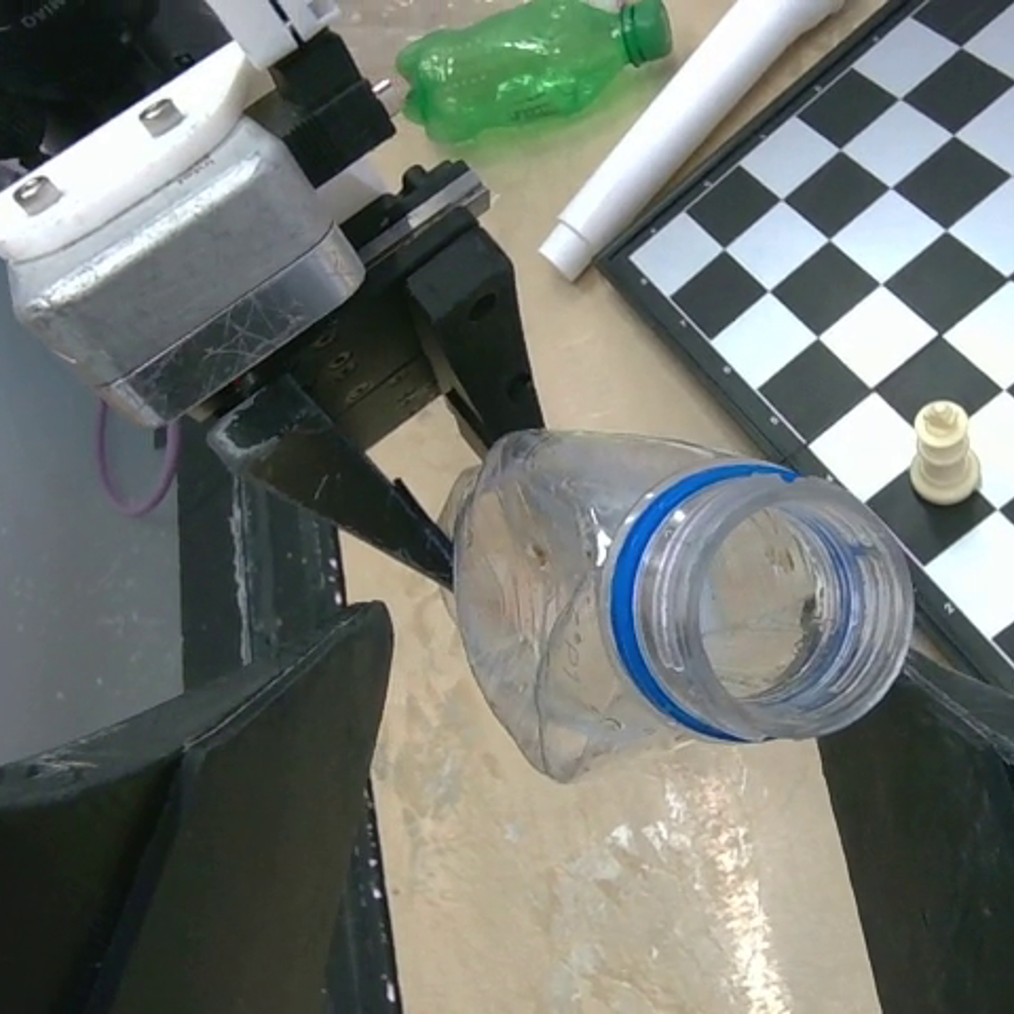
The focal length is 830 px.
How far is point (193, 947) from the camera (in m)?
0.078
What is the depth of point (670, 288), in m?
0.406
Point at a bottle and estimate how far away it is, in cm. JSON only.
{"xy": [543, 58], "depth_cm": 45.9}
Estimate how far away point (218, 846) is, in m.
0.083
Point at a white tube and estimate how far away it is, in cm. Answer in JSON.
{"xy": [755, 32], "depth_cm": 42.2}
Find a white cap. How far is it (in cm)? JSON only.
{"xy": [567, 248], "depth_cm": 43.7}
